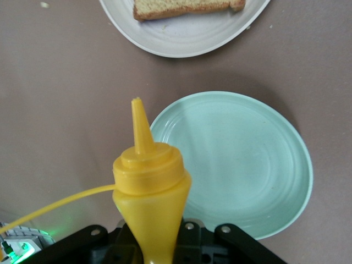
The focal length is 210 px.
Quick one: the yellow squeeze bottle at (148, 181) nearer the lens than the mint-green plate at (247, 165)? Yes or no?
=> Yes.
What is the depth value of pixel (288, 116) (inches)? Roughly is fine. Use a full sentence.
=> The range from the camera to pixel (288, 116) is 9 inches.
quick q: pixel (298, 81) farther from cam than pixel (247, 151)? Yes or no?
=> No.
What's the depth of pixel (284, 61) in this frame (inches)? Roughly is fine. Use a full sentence.
=> The camera sees pixel (284, 61) at a depth of 8 inches.
I need the actual distance from pixel (110, 62) to the beige plate at (187, 38), not the on-screen one. In inches, please. Roughly is fine. Use a full sentence.
=> The 3D distance between pixel (110, 62) and the beige plate at (187, 38) comes to 5 inches.
Please compare pixel (213, 204) and the beige plate at (187, 38) and say which is nearer to the camera. Use a full sentence.
=> Depth-wise, of pixel (213, 204) and the beige plate at (187, 38), the nearer is the beige plate at (187, 38).
How far into the scene is pixel (61, 30), counting from the camera (inches)? Roughly is fine. Use a full sentence.
=> The camera depth at pixel (61, 30) is 12 inches.
